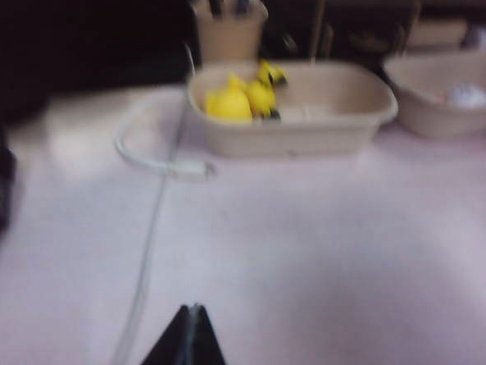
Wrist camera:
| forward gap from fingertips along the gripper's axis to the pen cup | 0.306 m. |
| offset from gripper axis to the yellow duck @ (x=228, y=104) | Right by 0.005 m, down by 0.026 m. |
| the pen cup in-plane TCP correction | Right by 0.004 m, up by 0.017 m. |
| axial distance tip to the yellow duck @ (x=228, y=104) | 0.239 m. |
